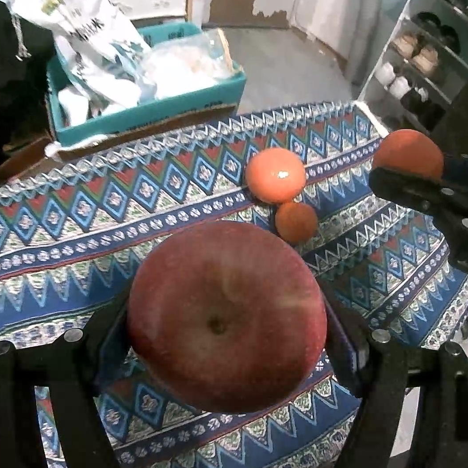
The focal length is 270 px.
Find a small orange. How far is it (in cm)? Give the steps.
Position in the image: (296, 221)
Edges: (289, 202), (303, 243)
Size in the image = √((303 - 289)² + (243 - 202)²) = 43 px
Real size ≈ 4.5 cm
Depth = focal length · real size / size in the image = 270 · 4.5 / 43 = 28.3 cm
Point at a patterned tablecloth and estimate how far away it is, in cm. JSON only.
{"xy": [73, 238], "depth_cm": 24.7}
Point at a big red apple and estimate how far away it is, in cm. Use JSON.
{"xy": [228, 316], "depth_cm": 7.3}
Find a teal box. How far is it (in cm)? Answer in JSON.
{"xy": [148, 114], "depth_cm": 40.6}
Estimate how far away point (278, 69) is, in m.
1.191
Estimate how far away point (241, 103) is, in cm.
99.6
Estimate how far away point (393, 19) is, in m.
0.894
